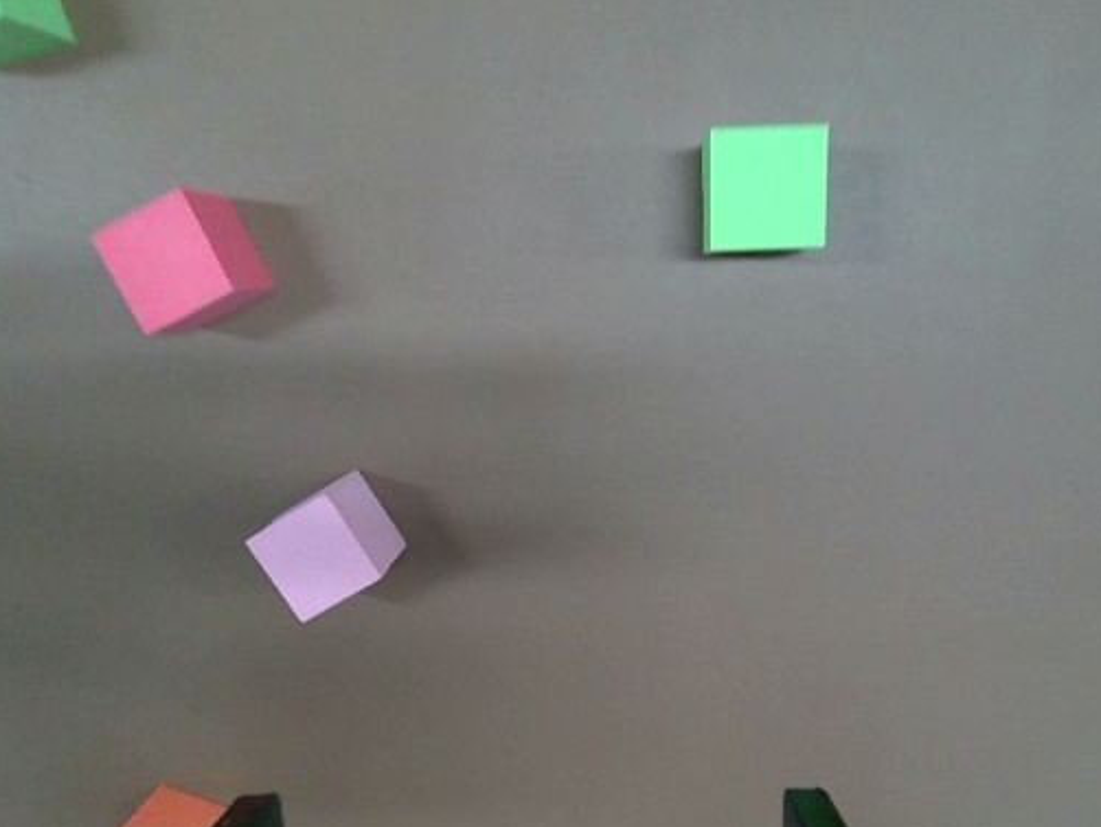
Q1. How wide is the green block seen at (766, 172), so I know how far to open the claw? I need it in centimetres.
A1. 6.1

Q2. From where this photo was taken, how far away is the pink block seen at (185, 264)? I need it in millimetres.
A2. 463

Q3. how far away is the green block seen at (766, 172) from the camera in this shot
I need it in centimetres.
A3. 42.9

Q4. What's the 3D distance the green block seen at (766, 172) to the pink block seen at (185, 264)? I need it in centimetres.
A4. 31.6

